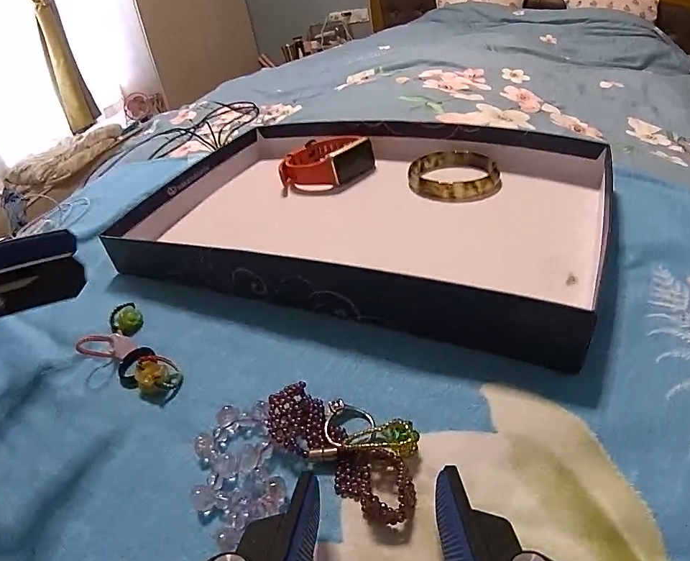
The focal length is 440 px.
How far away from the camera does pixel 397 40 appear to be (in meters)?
1.49

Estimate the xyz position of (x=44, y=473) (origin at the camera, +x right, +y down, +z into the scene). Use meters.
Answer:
(-0.146, 0.081, 0.159)

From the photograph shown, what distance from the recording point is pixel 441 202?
0.884ft

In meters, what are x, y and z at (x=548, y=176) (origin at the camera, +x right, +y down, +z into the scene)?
(0.138, -0.078, 0.279)

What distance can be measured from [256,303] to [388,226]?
0.09 meters

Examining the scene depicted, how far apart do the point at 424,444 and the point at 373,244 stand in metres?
0.13

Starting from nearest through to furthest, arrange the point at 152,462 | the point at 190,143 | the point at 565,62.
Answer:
the point at 152,462 < the point at 190,143 < the point at 565,62

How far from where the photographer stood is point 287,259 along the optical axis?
192 millimetres

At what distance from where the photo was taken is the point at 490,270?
0.683ft

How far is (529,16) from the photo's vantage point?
152.8 cm

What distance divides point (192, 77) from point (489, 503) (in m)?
2.84

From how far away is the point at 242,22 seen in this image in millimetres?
2586

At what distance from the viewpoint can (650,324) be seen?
0.531ft

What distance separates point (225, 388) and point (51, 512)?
0.10 metres

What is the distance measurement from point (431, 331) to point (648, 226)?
0.16m

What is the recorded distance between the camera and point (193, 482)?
0.14 meters

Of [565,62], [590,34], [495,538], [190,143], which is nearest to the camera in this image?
[495,538]

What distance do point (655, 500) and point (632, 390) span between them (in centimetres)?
4.6

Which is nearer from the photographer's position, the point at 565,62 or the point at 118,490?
the point at 118,490

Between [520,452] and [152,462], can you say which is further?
[152,462]

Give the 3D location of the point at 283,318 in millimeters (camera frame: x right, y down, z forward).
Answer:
(-29, 18, 208)

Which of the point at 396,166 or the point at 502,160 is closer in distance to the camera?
the point at 502,160

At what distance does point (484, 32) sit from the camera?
1.42 m
